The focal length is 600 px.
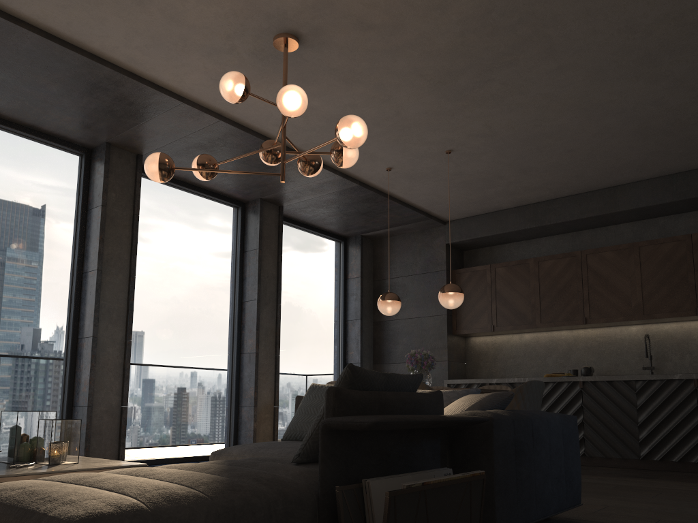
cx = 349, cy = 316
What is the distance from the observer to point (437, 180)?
258 inches

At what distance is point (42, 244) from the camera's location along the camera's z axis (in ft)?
17.4

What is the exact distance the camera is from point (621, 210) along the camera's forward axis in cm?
661

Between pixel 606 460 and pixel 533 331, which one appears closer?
pixel 606 460

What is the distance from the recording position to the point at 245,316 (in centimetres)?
691

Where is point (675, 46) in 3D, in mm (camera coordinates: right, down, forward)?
(2223, -1842, 4102)

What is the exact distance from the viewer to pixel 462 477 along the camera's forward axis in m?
2.26

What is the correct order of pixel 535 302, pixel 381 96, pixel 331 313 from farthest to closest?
pixel 331 313 > pixel 535 302 > pixel 381 96

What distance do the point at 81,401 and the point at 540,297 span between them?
5.11 m

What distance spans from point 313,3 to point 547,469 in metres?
3.02

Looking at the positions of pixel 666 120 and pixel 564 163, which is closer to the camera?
pixel 666 120

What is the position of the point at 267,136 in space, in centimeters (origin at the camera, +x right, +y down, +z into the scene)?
(-75, -165, 551)

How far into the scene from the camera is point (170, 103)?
190 inches

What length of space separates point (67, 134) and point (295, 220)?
3.07 metres

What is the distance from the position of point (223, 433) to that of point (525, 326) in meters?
3.76

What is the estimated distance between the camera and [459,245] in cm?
805

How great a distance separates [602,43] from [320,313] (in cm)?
489

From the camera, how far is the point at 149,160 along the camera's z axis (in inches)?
148

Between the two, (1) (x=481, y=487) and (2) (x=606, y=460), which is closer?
(1) (x=481, y=487)

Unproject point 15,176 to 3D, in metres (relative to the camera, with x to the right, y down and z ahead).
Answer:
(-2.86, -1.20, 5.16)

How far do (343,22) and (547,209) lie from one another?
4095 millimetres

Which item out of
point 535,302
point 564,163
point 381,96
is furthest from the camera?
point 535,302

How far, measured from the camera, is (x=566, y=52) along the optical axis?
417cm
